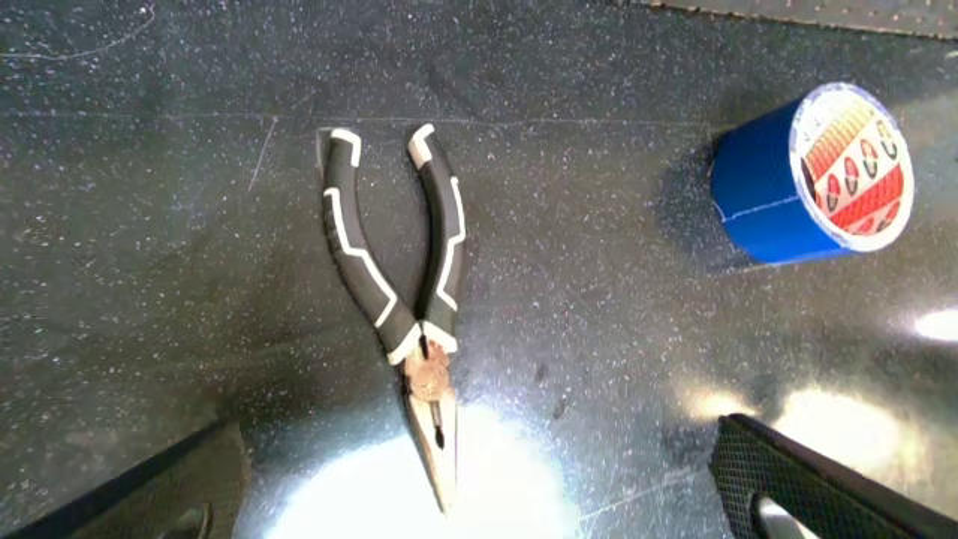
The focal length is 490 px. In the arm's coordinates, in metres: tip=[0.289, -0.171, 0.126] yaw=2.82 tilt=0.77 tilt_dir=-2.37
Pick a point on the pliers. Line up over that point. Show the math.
Pliers: pixel (421, 342)
Where the gripper would land: (374, 406)
Gap right in the picture ≈ 0.015 m
Gap up in the picture ≈ 0.026 m
Picture right, in the arm's axes = (cos(yaw), sin(yaw)) = (cos(2.82), sin(2.82)) = (-0.949, 0.316)
Picture up, in the arm's axes = (-sin(yaw), cos(yaw)) = (-0.316, -0.949)
Move = gap right · picture right + gap up · picture up = 0.015 · (-0.949, 0.316) + 0.026 · (-0.316, -0.949) = (-0.022, -0.020) m
New position = tip + move = (0.289, -0.171) + (-0.022, -0.020) = (0.267, -0.191) m
Length of the move = √((-0.022)² + (-0.020)²) = 0.030 m
Lined up already (within 0.02 m)? 0.030 ≥ 0.02, so no
